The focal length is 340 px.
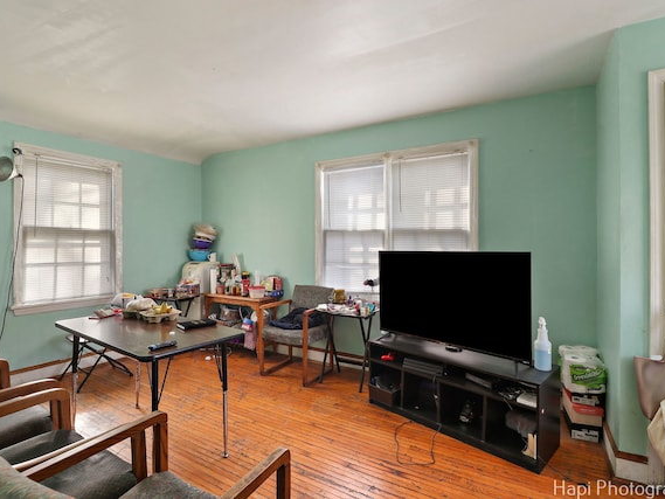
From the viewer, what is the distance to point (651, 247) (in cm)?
191

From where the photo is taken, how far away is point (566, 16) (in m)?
1.92

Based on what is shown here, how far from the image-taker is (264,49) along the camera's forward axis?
2.22 meters

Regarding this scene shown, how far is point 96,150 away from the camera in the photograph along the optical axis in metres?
3.95

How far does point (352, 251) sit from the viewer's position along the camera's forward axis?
3.87 meters

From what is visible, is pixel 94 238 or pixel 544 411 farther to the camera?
pixel 94 238

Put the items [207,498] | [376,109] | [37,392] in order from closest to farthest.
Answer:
[207,498] < [37,392] < [376,109]

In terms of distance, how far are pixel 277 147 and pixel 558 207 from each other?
3175mm

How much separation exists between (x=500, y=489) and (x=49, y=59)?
3.96 metres

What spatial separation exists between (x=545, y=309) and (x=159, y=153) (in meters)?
4.78

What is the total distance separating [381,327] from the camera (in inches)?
119

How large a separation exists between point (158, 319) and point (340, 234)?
2.08m

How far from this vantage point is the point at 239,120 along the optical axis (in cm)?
357

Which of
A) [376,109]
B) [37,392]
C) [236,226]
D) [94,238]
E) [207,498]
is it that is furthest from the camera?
[236,226]

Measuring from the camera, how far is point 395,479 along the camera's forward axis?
2.00m

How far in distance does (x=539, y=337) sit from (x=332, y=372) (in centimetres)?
214

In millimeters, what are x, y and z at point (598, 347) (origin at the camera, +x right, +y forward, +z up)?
(2037, 2578, -751)

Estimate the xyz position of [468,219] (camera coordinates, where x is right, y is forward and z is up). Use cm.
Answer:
(128, 320, 29)

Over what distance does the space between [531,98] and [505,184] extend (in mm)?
742

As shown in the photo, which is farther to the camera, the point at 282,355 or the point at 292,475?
the point at 282,355

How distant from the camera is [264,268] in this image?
14.8ft

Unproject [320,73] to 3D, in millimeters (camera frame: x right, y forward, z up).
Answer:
(-88, 2543, 1328)

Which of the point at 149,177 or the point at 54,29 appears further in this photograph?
the point at 149,177
